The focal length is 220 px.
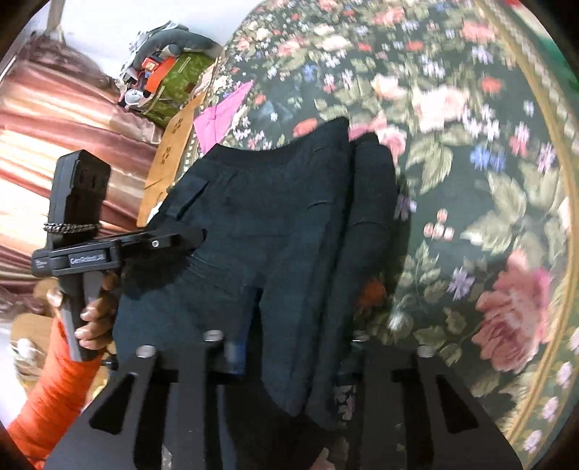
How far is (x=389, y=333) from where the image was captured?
0.104 meters

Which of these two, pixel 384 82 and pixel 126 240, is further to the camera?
pixel 384 82

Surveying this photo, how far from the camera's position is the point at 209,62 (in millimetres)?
1228

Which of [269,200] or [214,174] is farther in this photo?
[214,174]

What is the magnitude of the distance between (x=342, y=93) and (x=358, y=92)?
0.75 inches

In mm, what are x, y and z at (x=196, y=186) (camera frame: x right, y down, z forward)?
(-83, -51, 199)

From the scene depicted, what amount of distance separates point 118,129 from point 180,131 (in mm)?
1266

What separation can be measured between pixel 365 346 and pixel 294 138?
20.7 cm

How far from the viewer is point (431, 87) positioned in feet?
0.439

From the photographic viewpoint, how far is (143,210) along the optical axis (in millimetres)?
756

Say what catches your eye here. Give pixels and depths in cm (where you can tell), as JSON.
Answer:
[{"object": "curtain", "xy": [54, 123]}, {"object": "cardboard box", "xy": [170, 170], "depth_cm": 63.6}]

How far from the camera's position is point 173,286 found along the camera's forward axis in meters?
0.171

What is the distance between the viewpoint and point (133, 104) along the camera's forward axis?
1.259 m

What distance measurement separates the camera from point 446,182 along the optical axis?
11.0 centimetres

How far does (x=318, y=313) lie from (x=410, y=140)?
0.480 ft

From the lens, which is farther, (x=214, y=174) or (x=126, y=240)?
(x=214, y=174)

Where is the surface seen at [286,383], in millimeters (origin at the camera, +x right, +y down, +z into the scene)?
(1, 56, 74)

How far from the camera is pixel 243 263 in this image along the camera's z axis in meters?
0.158
